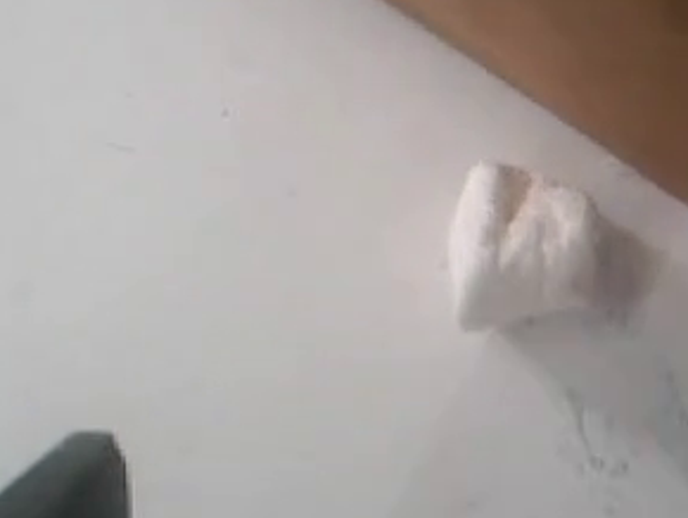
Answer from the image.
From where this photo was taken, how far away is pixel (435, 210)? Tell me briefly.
Roughly 174 mm from the viewpoint.

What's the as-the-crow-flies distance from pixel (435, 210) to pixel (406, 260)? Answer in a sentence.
That's roughly 9 mm.

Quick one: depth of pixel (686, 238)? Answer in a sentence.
Its depth is about 167 mm.

